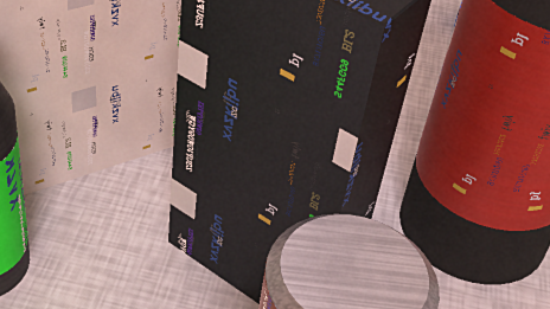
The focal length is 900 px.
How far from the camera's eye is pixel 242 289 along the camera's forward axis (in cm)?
42.9

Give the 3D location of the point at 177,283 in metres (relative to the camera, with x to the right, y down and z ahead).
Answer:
(-0.047, 0.062, 0.431)

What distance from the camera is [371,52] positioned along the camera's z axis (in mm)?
306

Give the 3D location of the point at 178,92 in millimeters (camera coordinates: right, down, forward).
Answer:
(-41, -26, 381)

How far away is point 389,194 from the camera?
492 millimetres

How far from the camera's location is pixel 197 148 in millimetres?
393

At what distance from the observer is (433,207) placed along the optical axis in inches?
17.35

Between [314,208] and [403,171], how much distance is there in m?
0.15

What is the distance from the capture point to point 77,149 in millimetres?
459

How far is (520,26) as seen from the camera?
35.8 cm

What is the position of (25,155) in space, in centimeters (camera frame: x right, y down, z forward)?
(-12.5, 0.1, 44.1)

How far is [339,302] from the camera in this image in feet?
0.87

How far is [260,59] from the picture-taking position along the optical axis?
0.34 meters
